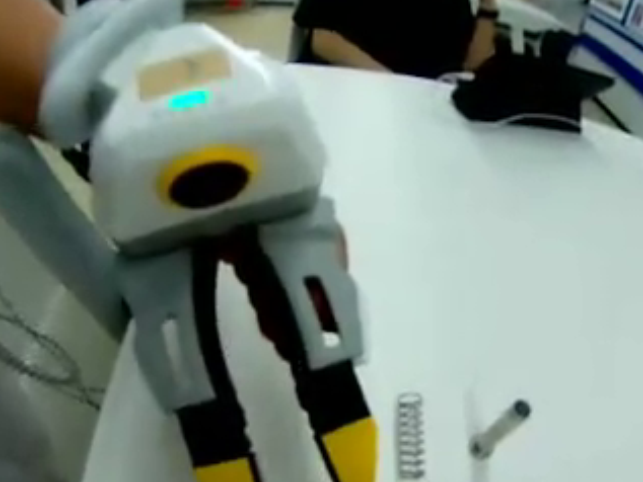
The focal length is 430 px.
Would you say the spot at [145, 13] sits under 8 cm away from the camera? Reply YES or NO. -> NO.
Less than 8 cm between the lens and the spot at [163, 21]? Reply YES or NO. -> NO.
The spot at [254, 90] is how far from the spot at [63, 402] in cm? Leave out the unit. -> 128.9
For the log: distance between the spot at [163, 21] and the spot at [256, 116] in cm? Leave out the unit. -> 5.4
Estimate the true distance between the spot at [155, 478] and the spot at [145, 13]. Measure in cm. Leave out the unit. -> 22.6
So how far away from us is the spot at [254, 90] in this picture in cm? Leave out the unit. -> 10.3
